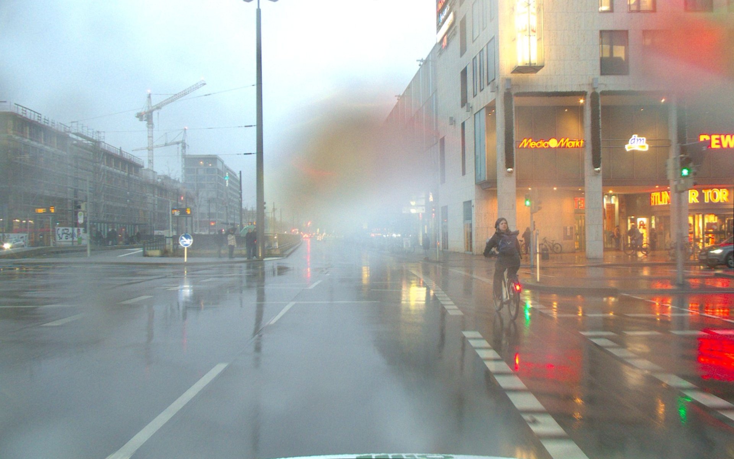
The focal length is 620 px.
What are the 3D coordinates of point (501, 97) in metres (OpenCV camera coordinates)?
(7.47, -7.12, 35.94)

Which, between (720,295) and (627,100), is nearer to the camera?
(720,295)

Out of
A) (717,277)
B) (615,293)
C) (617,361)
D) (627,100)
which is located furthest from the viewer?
(627,100)

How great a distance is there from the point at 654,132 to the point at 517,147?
10.2m

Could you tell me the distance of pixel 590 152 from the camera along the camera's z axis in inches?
1406

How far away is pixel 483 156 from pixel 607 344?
32241 millimetres

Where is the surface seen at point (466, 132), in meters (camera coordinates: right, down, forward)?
(6.66, -6.31, 44.00)

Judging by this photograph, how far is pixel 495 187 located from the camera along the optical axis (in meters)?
41.0

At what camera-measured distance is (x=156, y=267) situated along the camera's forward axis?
95.1 ft

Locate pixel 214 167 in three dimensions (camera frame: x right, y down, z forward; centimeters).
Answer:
(-760, -267, 2955)

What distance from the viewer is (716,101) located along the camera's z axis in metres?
39.0

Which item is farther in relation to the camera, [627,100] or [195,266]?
[627,100]

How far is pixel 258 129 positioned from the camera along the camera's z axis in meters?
36.0

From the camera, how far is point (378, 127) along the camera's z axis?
47024 mm

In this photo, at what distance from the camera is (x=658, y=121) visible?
130 ft

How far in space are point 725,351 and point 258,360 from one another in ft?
19.2

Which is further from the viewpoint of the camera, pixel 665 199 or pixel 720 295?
pixel 665 199

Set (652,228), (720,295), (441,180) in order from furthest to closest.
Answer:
1. (441,180)
2. (652,228)
3. (720,295)

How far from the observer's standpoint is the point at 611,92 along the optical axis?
36.0 m

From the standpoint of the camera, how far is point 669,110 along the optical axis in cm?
3664

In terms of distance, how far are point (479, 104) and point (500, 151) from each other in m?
5.62

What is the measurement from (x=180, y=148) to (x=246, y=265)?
20.2ft

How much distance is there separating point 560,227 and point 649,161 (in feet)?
22.7
